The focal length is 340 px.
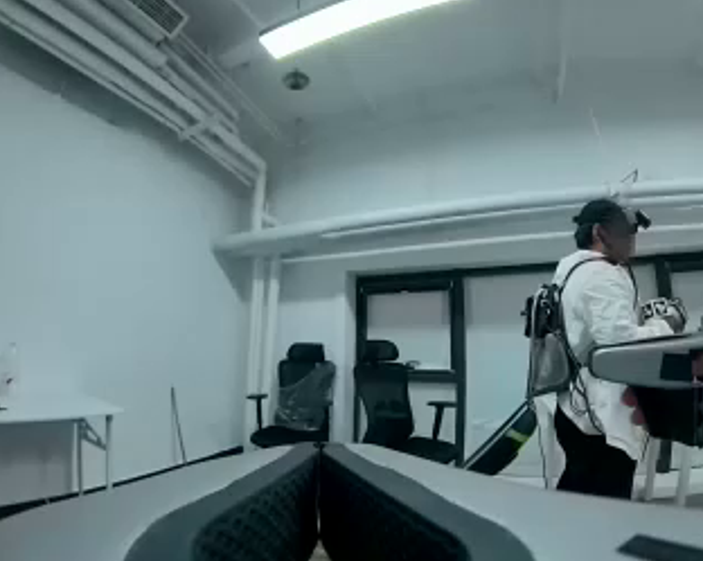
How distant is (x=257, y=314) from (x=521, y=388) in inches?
94.88

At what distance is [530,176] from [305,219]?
199.2 cm

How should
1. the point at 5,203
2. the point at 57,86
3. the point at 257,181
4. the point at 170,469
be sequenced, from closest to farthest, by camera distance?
1. the point at 5,203
2. the point at 57,86
3. the point at 170,469
4. the point at 257,181

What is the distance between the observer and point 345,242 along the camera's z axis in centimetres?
277.9

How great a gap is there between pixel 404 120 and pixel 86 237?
2797 mm

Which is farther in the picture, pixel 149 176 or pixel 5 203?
pixel 149 176

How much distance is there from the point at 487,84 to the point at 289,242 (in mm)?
2273

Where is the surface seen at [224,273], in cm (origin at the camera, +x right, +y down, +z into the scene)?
(-124.1, -6.6, 317.4)

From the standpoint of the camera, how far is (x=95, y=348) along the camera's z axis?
187.8 cm

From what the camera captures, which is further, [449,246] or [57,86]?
[449,246]

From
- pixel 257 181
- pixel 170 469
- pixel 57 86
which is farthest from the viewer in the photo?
pixel 257 181

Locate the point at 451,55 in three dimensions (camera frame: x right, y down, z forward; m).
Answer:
(0.848, -1.826, 2.451)

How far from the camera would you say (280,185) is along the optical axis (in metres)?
3.322

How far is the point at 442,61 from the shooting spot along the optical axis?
2.520m

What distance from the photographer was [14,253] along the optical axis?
140.6 centimetres

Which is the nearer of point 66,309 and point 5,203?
point 5,203

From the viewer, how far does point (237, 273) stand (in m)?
3.375

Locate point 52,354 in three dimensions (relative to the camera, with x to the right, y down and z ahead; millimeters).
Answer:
(-1793, 463, 1594)

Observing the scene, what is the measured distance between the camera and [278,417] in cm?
275.7

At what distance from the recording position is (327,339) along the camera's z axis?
3.022m

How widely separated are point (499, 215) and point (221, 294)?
248.8 centimetres

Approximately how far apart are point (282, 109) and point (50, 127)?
2079mm

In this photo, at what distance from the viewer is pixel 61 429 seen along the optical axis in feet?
5.210
